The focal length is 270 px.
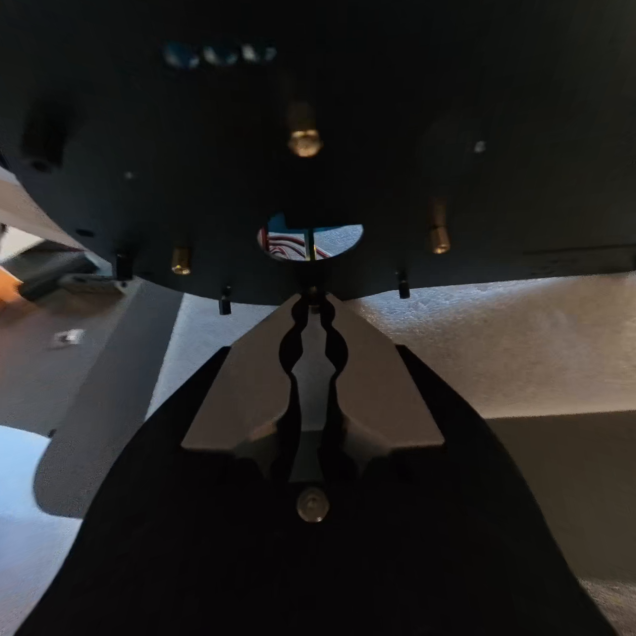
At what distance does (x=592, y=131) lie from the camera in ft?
0.22

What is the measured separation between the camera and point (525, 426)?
0.13 meters

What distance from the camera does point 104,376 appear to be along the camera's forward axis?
6.54 inches

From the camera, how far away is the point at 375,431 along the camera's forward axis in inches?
2.63

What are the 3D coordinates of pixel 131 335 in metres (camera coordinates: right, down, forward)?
(-0.127, 0.012, 0.181)

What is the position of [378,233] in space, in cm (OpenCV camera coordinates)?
(2.4, -3.3, 10.4)

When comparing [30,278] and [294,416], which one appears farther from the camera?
[30,278]

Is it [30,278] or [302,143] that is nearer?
[302,143]

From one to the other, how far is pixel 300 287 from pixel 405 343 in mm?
68

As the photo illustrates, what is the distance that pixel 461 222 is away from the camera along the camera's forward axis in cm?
10.1

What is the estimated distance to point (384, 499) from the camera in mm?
51

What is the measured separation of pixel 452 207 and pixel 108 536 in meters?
0.12

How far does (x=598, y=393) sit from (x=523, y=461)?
2.14 inches

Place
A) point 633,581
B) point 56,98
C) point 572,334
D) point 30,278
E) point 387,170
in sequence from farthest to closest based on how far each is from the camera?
point 30,278
point 572,334
point 633,581
point 387,170
point 56,98

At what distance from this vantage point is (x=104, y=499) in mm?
54

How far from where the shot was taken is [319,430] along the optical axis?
13.5 cm

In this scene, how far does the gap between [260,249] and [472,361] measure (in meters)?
0.12

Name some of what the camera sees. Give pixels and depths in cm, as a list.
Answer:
- orange box [7, 285]: 71.0 cm
- black base plate [206, 155]: 6.4 cm
